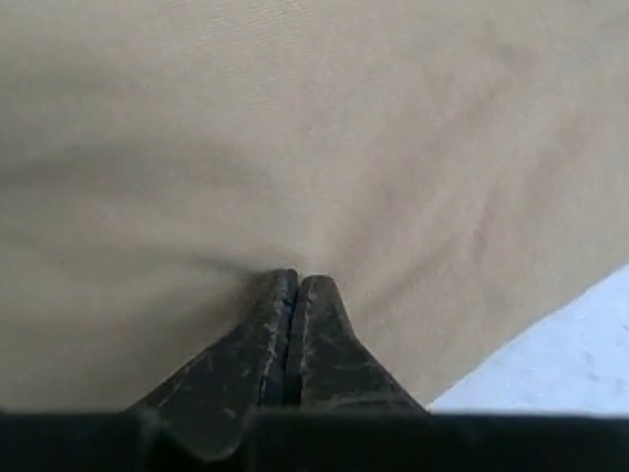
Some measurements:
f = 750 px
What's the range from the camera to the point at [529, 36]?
16.8 cm
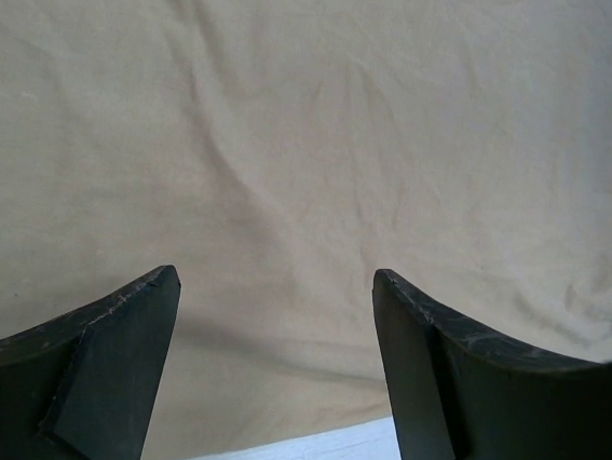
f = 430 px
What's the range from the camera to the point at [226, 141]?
19.9 cm
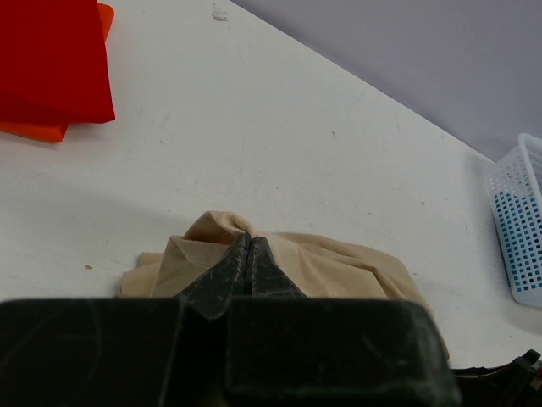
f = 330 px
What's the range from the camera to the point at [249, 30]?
55.7 cm
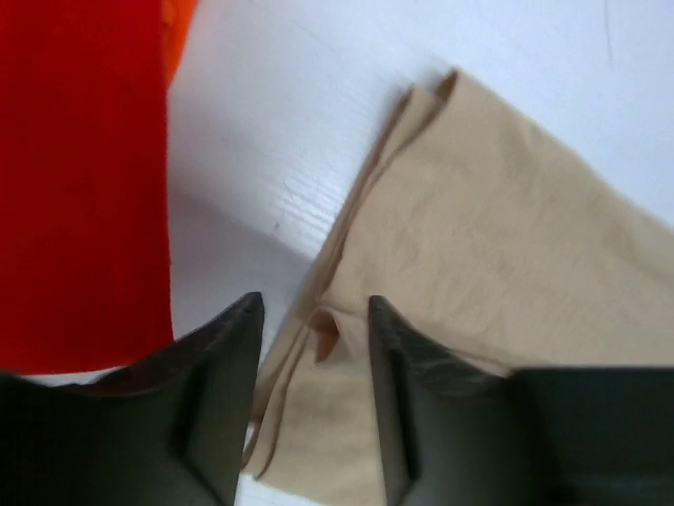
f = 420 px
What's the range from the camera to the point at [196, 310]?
19.0 cm
